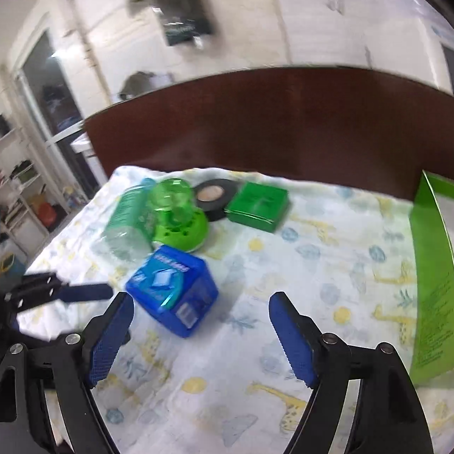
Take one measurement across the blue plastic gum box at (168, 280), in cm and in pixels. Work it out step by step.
Physical size ≈ 6.8 cm
Edge pixels: (145, 262), (207, 311)
Apparent size = √((207 − 145)² + (311 − 262)²) = 79 px
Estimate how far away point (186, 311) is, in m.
0.159
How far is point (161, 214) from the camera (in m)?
0.203
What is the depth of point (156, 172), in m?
0.363
